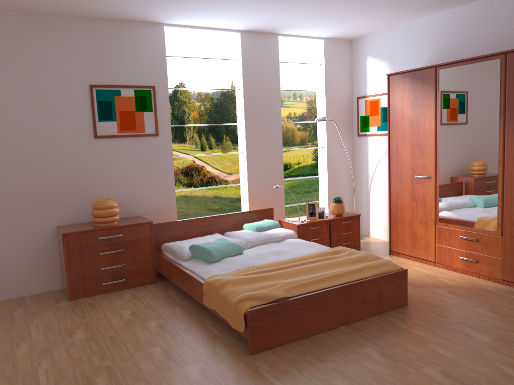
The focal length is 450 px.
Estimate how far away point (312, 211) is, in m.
5.04
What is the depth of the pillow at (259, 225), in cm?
482.5
